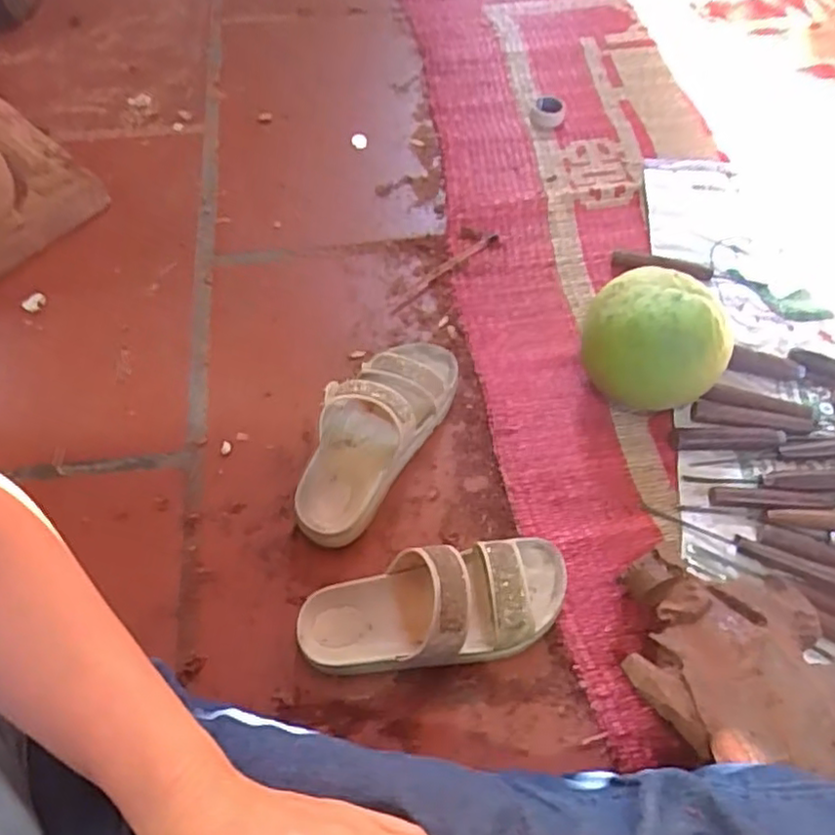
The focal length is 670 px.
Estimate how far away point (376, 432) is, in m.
0.598
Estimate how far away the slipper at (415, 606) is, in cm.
55.4
